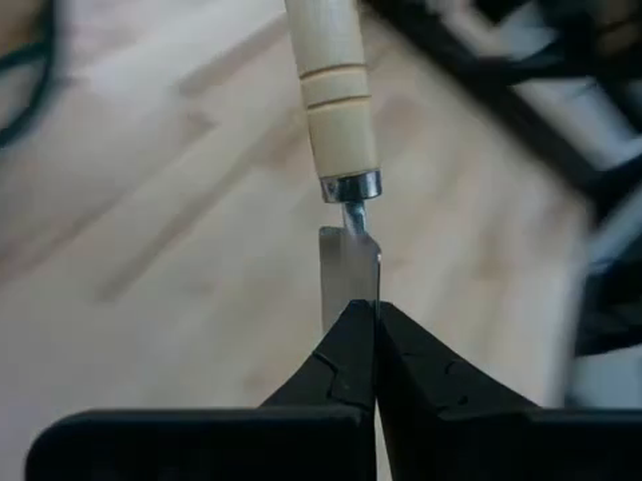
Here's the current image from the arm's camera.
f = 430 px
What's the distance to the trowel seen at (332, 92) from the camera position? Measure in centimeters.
10.3 centimeters.
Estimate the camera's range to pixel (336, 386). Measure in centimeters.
6.4 centimeters.
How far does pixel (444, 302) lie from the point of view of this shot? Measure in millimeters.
389 millimeters.
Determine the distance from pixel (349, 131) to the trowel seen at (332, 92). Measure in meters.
0.010 meters.
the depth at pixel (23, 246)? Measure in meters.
0.257 meters.
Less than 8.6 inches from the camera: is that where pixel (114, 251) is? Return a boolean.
False
